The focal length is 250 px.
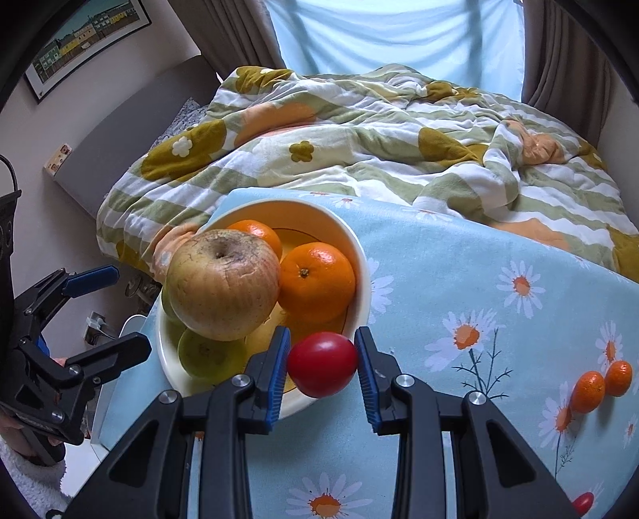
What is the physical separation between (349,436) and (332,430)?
0.043 feet

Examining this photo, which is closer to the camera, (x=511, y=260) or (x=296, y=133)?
(x=511, y=260)

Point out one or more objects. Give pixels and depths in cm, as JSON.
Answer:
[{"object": "big yellow-brown apple", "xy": [222, 284], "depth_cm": 11.7}, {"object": "cream bowl", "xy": [362, 256], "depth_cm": 17.6}, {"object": "red tomato", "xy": [322, 364], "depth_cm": 9.8}]

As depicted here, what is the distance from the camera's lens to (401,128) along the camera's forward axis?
1.706 feet

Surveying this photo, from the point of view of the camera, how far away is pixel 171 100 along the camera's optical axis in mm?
868

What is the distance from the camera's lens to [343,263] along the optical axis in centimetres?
16.8

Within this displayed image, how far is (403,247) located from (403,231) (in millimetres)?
19

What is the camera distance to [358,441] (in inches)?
5.73

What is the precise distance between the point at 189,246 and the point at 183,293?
3.1 centimetres

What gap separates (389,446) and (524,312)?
15.4 centimetres

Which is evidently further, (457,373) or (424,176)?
(424,176)

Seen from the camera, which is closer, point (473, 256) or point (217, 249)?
point (217, 249)

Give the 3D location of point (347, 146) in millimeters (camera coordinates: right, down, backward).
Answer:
(68, -317, -553)

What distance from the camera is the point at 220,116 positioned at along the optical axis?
748 mm

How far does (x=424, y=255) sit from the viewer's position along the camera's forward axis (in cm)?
20.3

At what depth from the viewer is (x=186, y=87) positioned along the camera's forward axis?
913 millimetres

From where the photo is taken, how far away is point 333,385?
9.9 cm

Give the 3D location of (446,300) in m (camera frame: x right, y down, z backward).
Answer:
(0.102, 0.022, -0.180)
